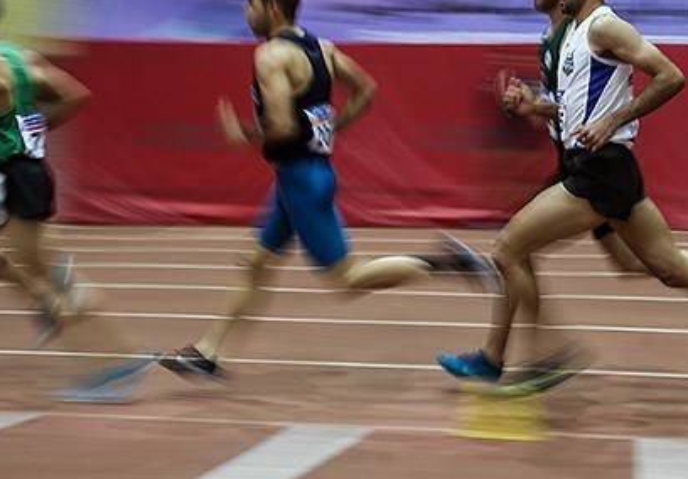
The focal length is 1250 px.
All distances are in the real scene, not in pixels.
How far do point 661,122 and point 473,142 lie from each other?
2.11 m

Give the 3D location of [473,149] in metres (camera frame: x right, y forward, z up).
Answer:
(1.46, 14.04, 1.02)

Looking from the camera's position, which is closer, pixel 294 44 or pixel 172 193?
pixel 294 44

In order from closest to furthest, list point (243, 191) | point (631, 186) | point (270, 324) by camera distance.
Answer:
point (631, 186), point (270, 324), point (243, 191)

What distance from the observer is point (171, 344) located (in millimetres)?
7261

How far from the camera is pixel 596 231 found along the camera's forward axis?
17.0 ft

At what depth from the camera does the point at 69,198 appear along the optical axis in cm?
1514

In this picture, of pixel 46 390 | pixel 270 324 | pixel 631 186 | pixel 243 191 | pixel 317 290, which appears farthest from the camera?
pixel 243 191

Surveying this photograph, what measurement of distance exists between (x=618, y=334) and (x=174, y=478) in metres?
3.88

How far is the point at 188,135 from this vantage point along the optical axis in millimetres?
14808

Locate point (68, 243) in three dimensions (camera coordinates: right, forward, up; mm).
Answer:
(-2841, 13128, -36)

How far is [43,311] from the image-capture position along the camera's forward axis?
582 cm

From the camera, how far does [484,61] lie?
13943 millimetres

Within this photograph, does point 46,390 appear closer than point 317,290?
Yes

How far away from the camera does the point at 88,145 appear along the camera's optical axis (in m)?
15.1

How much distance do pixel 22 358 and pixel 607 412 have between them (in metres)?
3.19

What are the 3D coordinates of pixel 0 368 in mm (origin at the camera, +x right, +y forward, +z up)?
(-1731, 6487, -648)

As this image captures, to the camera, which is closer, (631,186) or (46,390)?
(631,186)

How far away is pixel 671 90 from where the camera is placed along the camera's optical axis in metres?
4.66

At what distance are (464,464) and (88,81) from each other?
1145 centimetres

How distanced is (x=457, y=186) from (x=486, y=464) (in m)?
9.79

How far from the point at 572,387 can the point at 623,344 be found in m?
1.30

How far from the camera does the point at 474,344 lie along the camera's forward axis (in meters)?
7.13
